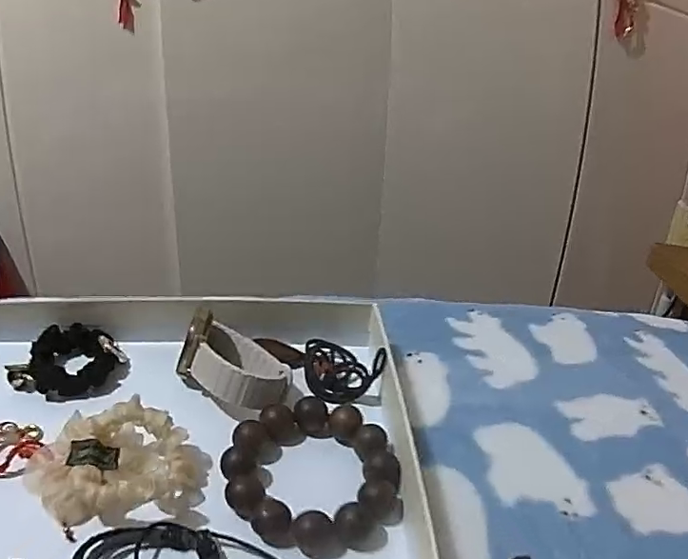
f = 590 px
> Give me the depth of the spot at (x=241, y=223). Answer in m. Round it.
1.12 metres from the camera.
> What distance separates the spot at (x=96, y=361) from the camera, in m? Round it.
The spot at (x=96, y=361) sits about 0.33 metres away.
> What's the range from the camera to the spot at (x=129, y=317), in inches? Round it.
The camera is 14 inches from the spot at (x=129, y=317).
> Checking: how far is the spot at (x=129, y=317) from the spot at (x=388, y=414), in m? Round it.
roughly 0.18 metres
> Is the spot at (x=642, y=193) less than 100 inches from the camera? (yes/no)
yes
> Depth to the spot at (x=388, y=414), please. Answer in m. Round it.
The spot at (x=388, y=414) sits about 0.32 metres away.
